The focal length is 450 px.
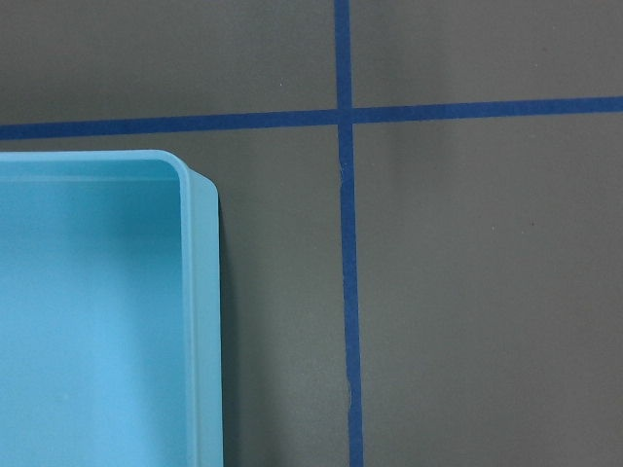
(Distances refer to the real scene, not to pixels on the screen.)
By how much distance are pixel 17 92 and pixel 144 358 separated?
204 mm

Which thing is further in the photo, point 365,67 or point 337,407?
point 337,407

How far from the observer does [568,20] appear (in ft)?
0.99

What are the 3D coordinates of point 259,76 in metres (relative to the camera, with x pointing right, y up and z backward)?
(-0.036, 0.106, -0.306)

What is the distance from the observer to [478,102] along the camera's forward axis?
1.005ft

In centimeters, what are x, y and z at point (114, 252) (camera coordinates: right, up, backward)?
(-13.8, -1.4, -31.3)

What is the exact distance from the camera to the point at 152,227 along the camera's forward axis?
1.024 ft

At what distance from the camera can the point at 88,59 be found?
305 mm

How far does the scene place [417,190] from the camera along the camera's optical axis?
1.023 ft

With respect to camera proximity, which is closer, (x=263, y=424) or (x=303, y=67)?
(x=303, y=67)

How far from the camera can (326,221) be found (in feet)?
1.03

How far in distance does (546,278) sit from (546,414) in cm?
10.0

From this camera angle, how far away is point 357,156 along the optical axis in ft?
1.02

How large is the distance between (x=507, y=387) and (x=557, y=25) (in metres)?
0.25

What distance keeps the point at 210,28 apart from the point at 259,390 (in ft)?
0.84

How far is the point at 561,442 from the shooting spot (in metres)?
0.33

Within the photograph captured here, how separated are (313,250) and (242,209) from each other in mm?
57

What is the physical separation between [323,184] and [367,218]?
3.9 centimetres

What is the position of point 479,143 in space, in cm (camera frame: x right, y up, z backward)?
(11.5, 6.1, -30.9)

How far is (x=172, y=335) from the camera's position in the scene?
317mm

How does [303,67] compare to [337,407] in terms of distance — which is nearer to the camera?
[303,67]
